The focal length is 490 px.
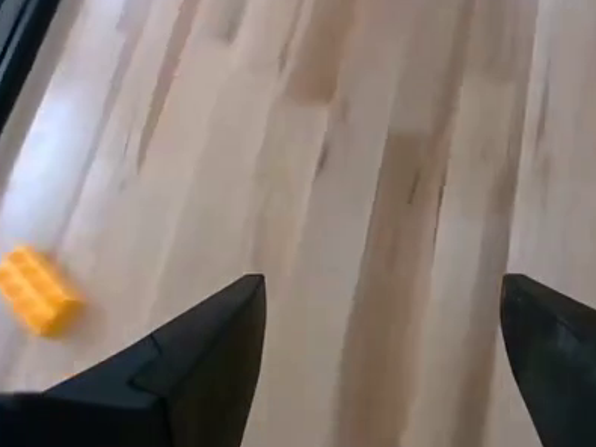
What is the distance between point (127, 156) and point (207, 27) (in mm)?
122

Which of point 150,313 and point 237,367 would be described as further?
point 150,313

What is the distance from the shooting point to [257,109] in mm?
363

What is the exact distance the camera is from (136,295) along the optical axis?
0.345m

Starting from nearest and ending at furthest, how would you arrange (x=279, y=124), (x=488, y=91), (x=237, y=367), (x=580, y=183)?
(x=237, y=367)
(x=580, y=183)
(x=488, y=91)
(x=279, y=124)

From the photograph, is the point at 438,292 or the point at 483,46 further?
the point at 483,46

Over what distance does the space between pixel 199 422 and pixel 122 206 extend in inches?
12.68

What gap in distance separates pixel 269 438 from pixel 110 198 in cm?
20.7

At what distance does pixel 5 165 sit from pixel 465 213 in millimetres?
361

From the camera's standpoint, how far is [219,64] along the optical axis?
1.264 ft

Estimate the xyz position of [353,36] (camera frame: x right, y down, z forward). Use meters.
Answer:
(0.042, -0.139, 0.359)

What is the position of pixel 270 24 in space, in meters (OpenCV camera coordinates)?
(-0.021, -0.156, 0.384)

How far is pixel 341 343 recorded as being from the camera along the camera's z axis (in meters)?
0.297

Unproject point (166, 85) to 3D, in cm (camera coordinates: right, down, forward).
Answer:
(-10.2, -10.9, 39.3)

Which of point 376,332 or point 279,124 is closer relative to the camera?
point 376,332

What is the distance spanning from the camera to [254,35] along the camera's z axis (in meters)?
0.385

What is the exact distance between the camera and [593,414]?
0.070 m

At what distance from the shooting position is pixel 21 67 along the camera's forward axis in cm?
43.5

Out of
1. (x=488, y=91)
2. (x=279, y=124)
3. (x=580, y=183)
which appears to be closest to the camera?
(x=580, y=183)

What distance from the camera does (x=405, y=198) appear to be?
312mm

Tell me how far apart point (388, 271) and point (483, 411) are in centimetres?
9.6

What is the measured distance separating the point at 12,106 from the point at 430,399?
40.4 cm

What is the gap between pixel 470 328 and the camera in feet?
0.912
